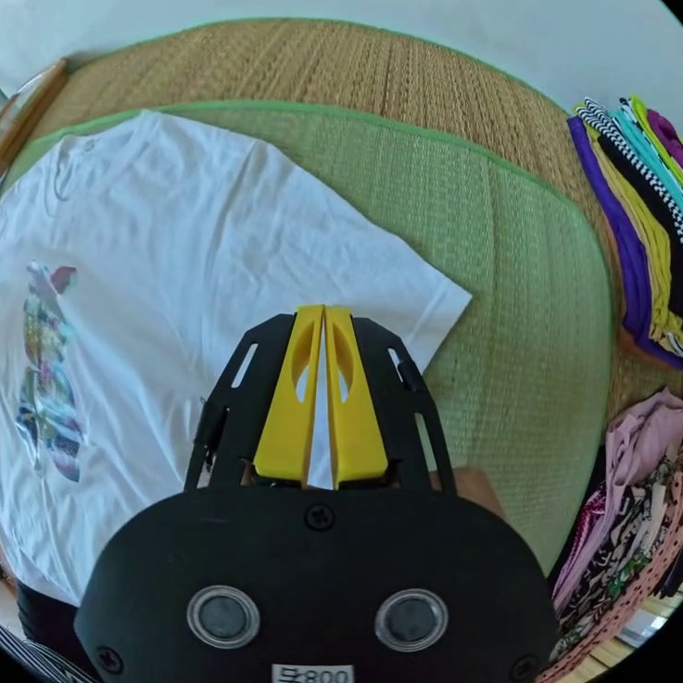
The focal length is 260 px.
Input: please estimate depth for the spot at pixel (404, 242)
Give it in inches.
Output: 8.8 in
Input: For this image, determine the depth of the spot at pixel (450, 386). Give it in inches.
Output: 8.6 in
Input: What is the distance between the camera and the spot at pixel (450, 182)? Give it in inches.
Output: 9.1 in
